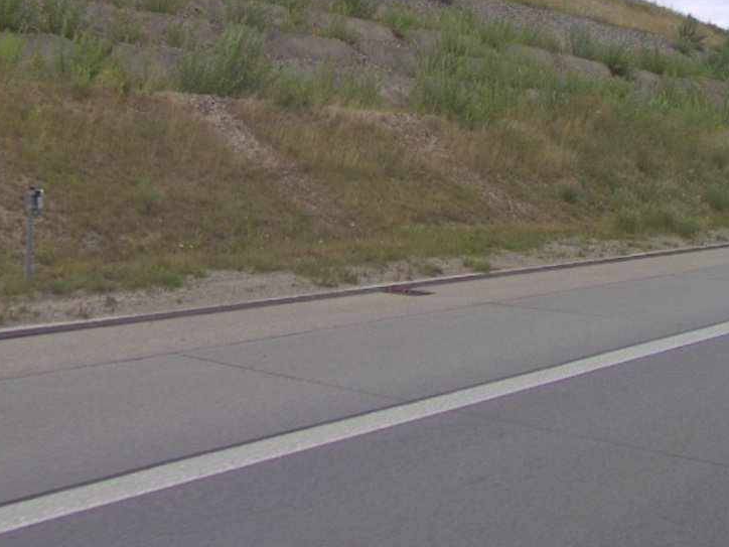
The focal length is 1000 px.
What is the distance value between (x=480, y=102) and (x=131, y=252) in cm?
1459

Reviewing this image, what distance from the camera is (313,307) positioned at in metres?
10.9

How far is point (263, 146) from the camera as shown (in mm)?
17597

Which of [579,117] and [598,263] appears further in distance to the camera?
[579,117]

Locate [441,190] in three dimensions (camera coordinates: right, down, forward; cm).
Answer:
(141, -154, 1953)

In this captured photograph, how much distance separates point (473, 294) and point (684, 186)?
610 inches

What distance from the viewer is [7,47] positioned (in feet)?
51.3

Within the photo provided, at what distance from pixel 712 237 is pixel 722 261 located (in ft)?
14.2

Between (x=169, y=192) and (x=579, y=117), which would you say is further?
(x=579, y=117)

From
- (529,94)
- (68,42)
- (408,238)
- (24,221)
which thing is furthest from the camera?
(529,94)

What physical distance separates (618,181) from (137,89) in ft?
42.8

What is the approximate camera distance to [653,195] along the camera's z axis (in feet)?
83.2

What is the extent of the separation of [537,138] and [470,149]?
11.7 ft

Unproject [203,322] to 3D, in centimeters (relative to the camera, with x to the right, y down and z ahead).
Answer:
(-158, 48, 983)

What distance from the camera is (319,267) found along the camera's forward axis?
518 inches

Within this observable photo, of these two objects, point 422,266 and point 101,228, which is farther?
point 422,266

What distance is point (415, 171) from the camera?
1995 centimetres

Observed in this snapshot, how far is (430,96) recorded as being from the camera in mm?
25927

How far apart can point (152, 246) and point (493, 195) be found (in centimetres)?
993

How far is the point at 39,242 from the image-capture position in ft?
37.8

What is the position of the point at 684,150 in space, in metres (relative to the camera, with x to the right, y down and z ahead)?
(8.99, -3.47, 30.54)

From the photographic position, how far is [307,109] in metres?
20.5

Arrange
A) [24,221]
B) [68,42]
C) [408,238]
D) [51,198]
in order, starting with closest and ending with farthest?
[24,221] < [51,198] < [408,238] < [68,42]
